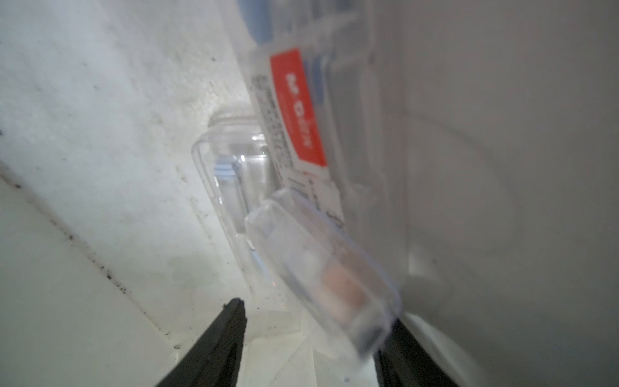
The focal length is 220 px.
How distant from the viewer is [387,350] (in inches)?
2.98

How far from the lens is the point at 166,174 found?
106mm

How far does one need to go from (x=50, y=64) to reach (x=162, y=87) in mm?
38

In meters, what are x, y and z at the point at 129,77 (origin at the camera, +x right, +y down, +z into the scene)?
(-0.066, -0.039, 0.081)

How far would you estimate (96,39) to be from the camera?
74 millimetres

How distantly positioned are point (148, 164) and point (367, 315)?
0.111 m

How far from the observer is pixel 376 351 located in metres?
0.079

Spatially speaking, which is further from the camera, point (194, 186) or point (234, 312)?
point (194, 186)

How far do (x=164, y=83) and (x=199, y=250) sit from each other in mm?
98

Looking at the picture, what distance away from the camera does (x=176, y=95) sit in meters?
0.085

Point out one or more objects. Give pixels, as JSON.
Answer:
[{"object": "clear case", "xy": [298, 110]}]

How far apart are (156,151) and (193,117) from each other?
25 millimetres

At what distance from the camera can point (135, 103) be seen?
0.086 m

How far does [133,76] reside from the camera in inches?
3.18

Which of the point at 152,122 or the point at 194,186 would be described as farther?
the point at 194,186

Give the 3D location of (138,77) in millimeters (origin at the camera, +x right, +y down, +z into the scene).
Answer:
(-63, -39, 81)

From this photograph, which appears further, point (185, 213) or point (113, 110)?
point (185, 213)

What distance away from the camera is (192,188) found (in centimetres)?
11.1
